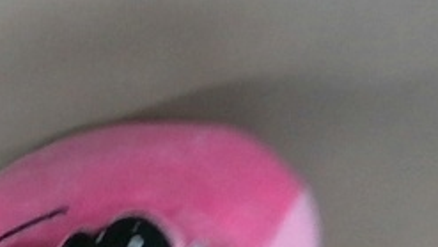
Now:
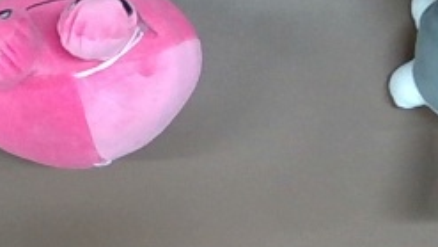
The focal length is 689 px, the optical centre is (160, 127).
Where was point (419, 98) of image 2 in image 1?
out of view
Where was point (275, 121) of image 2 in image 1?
out of view
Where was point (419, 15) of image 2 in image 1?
out of view
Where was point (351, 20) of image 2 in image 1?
out of view
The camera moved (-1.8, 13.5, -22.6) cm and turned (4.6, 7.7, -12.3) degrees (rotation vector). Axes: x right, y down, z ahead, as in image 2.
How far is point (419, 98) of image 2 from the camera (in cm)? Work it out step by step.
Match in image 1: out of view, so can't triangulate
Depth by eye ≈ 58.8 cm
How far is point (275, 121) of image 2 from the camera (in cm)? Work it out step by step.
Match in image 1: out of view, so can't triangulate
Depth by eye ≈ 61.9 cm
